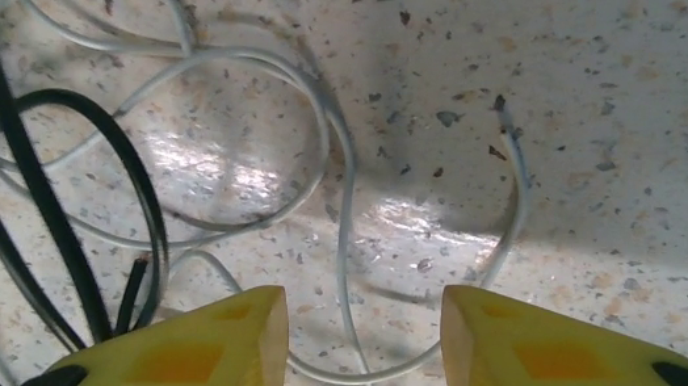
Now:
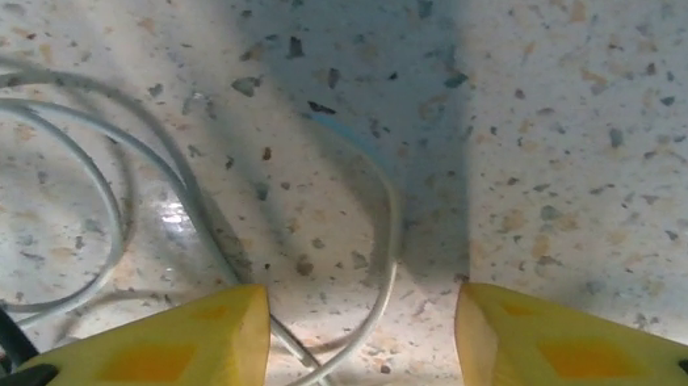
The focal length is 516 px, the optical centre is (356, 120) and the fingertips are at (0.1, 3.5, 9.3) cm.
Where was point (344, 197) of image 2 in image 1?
[482, 224]
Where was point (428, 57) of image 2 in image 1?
[593, 143]
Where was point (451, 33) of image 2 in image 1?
[617, 132]
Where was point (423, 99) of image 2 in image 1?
[575, 171]
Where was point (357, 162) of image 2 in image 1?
[505, 200]
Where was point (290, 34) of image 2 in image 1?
[499, 93]
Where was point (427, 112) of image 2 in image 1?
[574, 182]
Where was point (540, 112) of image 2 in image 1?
[657, 209]
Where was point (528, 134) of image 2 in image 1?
[641, 221]
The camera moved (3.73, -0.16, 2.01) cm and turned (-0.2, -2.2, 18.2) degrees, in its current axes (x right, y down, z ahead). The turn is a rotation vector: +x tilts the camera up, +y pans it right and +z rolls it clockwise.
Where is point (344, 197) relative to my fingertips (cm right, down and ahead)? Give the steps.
Same point in image 1: (482, 224)
Lens distortion: small
Without the rotation = (482, 224) rotated by (0.2, 2.2, -18.2) degrees = (529, 175)
Disparity in x = 529 - 344 = 185 px
Pixels from centre = 529 - 356 = 173 px
Depth = (focal length * move right - pixels from centre * move ahead) / disparity = (516 * 3.73 - 173 * 2.01) / 185 = (1924.68 - 347.73) / 185 = 1576.95 / 185 = 8.5 cm
Right of the camera = (x - centre x) * depth / focal length = (344 - 356) * 8.5 / 516 = -0.2 cm
Down from the camera = (y - centre y) * depth / focal length = (197 - 120) * 8.5 / 516 = 1.3 cm
From the fingertips = (right, down, depth) - fingertips = (-0.2, 1.3, 8.5) - (0.1, 3.5, 9.3) = (-0.3, -2.2, -0.8) cm
Between the fingers? no
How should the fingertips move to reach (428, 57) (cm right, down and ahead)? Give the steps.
Same point in image 1: (593, 143)
Lens distortion: small
Without the rotation = (593, 143) rotated by (0.2, 2.2, -18.2) degrees = (612, 62)
Disparity in x = 612 - 428 = 184 px
Pixels from centre = 612 - 356 = 256 px
Depth = (focal length * move right - pixels from centre * move ahead) / disparity = (516 * 3.73 - 256 * 2.01) / 184 = (1924.68 - 514.56) / 184 = 1410.12 / 184 = 7.7 cm
Right of the camera = (x - centre x) * depth / focal length = (428 - 356) * 7.7 / 516 = 1.1 cm
Down from the camera = (y - centre y) * depth / focal length = (57 - 120) * 7.7 / 516 = -0.9 cm
From the fingertips = (right, down, depth) - fingertips = (1.1, -0.9, 7.7) - (0.1, 3.5, 9.3) = (1.0, -4.4, -1.6) cm
Between the fingers? no
